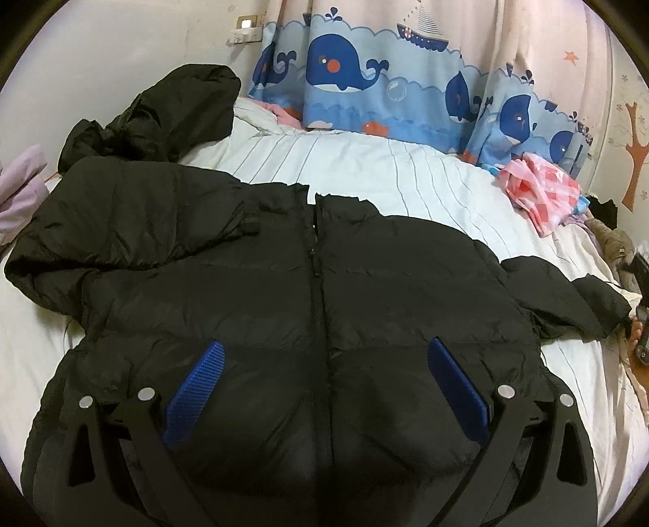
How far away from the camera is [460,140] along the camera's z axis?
0.837m

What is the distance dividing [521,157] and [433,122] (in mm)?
402

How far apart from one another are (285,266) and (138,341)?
0.173m

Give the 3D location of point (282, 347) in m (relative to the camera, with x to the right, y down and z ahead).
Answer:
(-0.035, 0.061, 0.190)

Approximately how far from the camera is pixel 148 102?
336mm

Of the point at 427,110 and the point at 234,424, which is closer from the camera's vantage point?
the point at 234,424

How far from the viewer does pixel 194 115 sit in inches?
17.51

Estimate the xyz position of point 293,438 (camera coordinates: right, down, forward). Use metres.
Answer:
(-0.021, 0.106, 0.132)

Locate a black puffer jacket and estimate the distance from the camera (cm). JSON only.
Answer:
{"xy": [284, 284], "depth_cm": 25.0}

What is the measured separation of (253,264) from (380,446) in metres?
0.214

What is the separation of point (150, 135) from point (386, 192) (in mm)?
528

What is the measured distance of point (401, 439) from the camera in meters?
0.132

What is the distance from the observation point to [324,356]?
0.195 metres

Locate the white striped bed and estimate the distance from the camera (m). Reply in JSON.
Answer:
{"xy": [385, 174], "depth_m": 0.603}

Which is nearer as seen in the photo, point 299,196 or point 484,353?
point 484,353

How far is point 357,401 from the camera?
156 mm

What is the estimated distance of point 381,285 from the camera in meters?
0.265

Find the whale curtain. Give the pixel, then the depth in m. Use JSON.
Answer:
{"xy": [365, 81], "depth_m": 0.700}

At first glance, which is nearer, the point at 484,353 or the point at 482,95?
the point at 484,353

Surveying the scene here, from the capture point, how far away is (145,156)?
339 millimetres
